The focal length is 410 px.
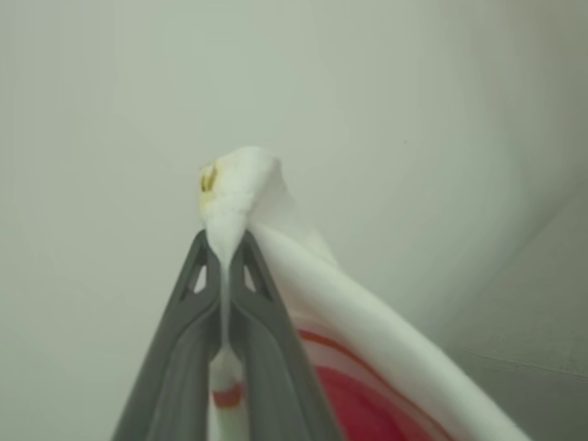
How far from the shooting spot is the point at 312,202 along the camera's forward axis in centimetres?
79.1

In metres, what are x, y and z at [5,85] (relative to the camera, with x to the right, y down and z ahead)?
(-0.402, -0.188, 0.493)

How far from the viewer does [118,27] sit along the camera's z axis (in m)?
0.586

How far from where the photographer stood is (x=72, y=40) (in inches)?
21.43

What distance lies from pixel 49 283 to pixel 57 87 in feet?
0.937

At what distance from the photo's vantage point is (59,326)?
53.4 cm

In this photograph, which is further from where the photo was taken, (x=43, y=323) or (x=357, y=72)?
(x=357, y=72)

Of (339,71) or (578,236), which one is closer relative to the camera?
(578,236)

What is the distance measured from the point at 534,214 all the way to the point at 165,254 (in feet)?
3.551

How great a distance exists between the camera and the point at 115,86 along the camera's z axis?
0.582m

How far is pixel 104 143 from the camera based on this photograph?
0.572 meters

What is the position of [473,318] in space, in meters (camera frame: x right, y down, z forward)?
(0.276, 0.151, 0.686)

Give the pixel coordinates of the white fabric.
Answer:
(363, 327)

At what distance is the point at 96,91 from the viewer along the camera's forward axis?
565 millimetres

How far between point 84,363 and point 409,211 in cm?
71.4

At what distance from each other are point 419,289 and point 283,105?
50.7 cm

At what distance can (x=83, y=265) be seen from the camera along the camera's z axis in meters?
0.554

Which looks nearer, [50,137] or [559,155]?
[50,137]
